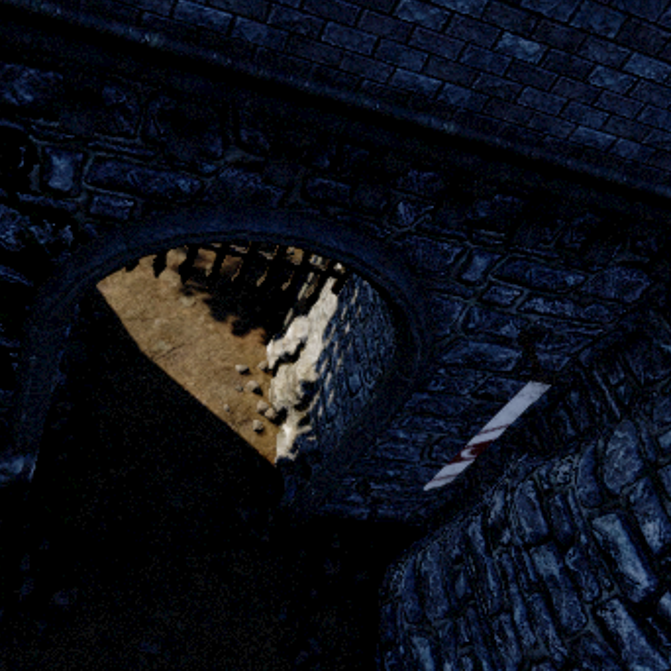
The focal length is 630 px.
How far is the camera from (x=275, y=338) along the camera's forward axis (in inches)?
573

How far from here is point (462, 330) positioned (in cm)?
872

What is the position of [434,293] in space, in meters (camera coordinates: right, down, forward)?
(1.22, -0.58, 8.07)

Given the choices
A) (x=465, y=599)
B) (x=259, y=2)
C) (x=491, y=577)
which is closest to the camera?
(x=259, y=2)

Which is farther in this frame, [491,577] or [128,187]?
[491,577]

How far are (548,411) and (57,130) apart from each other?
8.20 meters

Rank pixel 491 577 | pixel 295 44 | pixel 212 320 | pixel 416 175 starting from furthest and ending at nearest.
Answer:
pixel 212 320, pixel 491 577, pixel 416 175, pixel 295 44

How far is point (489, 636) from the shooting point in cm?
976

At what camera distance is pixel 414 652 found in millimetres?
10944

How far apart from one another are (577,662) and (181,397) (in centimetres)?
805

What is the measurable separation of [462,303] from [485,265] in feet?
2.21

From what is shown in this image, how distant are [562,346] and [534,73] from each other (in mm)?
4821

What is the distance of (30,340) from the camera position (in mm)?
7540

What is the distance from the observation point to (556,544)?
8.90 metres

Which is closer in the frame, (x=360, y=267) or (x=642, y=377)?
(x=360, y=267)

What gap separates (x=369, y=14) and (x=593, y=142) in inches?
102

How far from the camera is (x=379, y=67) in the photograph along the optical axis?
5027mm

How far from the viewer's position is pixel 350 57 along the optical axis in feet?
16.2

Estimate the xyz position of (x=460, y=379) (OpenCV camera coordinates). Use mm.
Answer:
(1772, 559, 9606)

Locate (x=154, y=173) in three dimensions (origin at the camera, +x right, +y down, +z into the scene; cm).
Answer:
(-187, -167, 612)

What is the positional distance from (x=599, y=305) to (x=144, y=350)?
9.04 metres

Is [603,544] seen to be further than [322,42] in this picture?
Yes

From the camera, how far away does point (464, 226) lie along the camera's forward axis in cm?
724
